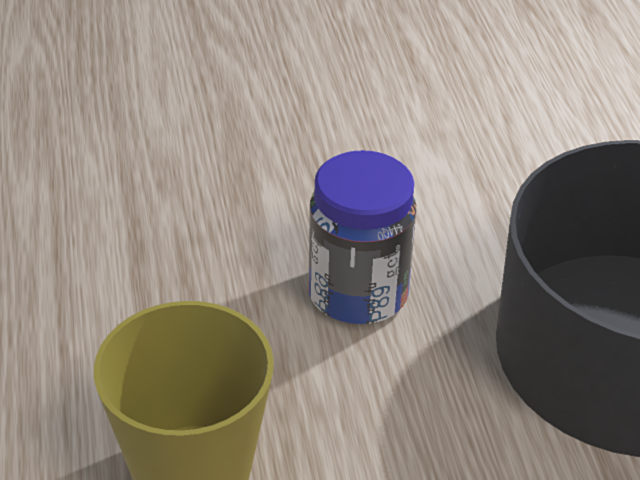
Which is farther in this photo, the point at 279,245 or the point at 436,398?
the point at 279,245

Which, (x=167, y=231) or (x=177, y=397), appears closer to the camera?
(x=177, y=397)

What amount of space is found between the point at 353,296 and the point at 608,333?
16.7 cm

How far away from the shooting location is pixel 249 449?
2.168ft

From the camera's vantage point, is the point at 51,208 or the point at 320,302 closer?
the point at 320,302

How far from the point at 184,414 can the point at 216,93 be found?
12.68 inches

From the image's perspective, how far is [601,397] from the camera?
2.281 ft

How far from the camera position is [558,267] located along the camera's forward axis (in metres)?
0.83

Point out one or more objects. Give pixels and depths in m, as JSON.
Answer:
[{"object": "jar", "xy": [361, 236], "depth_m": 0.737}]

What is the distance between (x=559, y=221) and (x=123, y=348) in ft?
0.96

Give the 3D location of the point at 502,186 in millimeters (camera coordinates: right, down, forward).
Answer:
(127, -37, 891)

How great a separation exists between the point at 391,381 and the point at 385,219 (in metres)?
0.10

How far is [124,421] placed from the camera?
0.62m

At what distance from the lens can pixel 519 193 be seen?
73.9 cm

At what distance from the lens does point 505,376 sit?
762 millimetres

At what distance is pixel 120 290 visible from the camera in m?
0.81

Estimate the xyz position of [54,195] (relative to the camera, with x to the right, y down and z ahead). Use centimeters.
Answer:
(-18.1, -3.0, 87.5)

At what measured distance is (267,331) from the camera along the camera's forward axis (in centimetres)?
78.5
